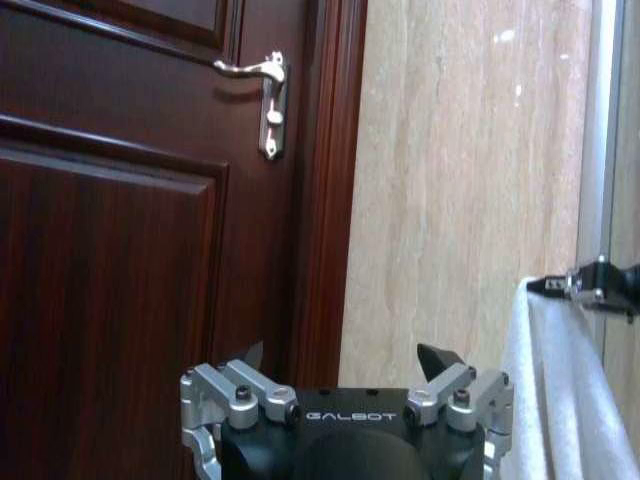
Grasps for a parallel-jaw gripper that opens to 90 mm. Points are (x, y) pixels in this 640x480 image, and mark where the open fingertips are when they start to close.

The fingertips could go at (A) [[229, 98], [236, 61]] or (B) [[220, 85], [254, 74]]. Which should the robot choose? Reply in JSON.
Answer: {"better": "A", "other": "finger_hits_object"}

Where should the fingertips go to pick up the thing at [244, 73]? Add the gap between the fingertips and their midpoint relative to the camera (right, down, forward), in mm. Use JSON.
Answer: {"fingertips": [[257, 98], [258, 55]], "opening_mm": 56, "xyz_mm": [-120, -220, 548]}

